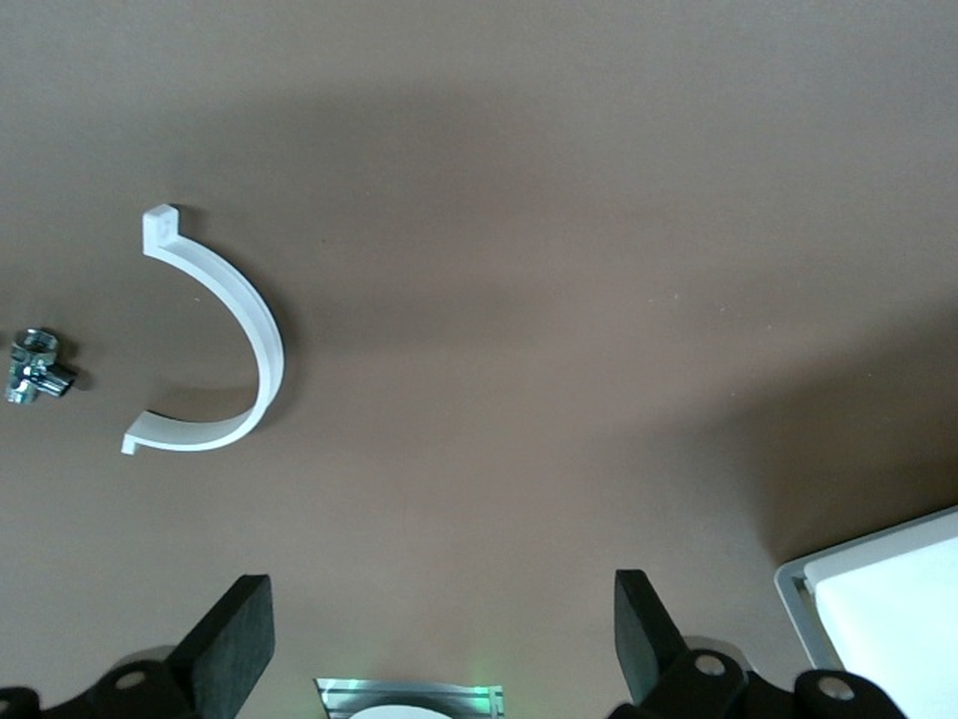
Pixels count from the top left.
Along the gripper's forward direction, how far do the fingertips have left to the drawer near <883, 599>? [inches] Looks like 9.9 in.
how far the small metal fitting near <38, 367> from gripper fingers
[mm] About 386 mm from the small metal fitting near <38, 367>.
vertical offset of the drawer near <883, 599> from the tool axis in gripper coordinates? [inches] The up/down move of the end effector in its own frame that lines it up with the drawer near <883, 599> is 5.2 in down.
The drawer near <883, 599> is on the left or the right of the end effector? Right, judging by the image.
